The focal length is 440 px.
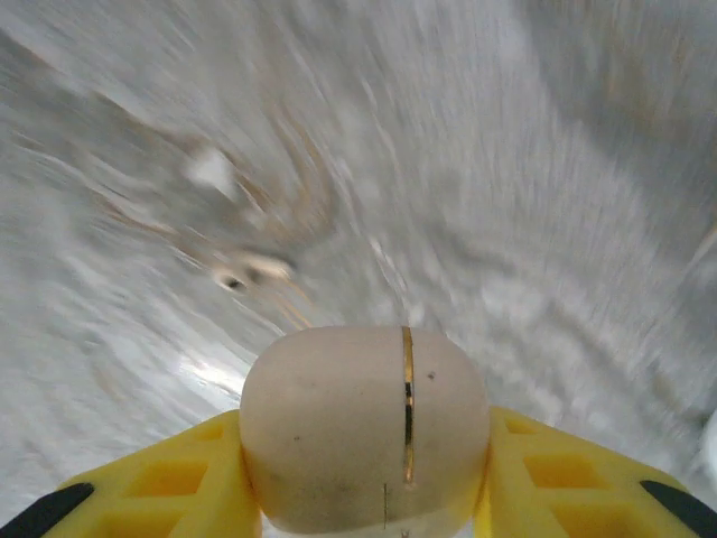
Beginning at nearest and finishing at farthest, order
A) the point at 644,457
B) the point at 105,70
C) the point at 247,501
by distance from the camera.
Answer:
the point at 247,501, the point at 644,457, the point at 105,70

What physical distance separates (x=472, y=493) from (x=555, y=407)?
0.122 metres

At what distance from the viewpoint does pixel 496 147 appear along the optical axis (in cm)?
16.4

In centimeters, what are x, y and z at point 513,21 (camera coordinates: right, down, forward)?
(5.6, -9.1, 15.9)

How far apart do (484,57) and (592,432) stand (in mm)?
147

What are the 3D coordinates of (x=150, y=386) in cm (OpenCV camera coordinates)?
(-9.7, 5.4, 20.1)

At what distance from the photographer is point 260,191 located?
0.183m

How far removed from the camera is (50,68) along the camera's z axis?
0.646 ft

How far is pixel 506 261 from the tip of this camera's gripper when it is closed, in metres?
0.099

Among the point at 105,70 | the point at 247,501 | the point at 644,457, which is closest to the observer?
the point at 247,501

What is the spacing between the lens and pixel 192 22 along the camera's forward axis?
182mm

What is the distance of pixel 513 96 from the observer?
16.1 centimetres

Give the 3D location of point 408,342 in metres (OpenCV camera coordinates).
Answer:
(0.008, 0.012, 0.073)

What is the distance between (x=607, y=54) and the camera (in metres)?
0.154

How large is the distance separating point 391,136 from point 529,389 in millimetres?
112

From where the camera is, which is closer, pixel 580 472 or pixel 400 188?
pixel 580 472

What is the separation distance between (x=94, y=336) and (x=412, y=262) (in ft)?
0.502

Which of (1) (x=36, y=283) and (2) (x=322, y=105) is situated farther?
(1) (x=36, y=283)

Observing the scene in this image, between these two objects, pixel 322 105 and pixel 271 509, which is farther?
pixel 322 105

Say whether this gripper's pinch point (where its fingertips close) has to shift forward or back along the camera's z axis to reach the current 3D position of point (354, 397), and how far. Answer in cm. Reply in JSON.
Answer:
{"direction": "back", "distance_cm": 2.7}

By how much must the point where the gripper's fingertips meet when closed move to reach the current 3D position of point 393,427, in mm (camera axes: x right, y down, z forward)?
(4, -12, -28)

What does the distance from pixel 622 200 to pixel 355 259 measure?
101 millimetres

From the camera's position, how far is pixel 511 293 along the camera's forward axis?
6.58 inches

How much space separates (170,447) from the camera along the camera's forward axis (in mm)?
75

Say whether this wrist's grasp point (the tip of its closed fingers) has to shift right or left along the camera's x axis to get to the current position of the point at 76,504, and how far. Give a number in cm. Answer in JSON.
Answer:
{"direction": "left", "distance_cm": 4.0}

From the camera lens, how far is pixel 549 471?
0.228ft

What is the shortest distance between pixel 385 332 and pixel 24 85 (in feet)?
0.734
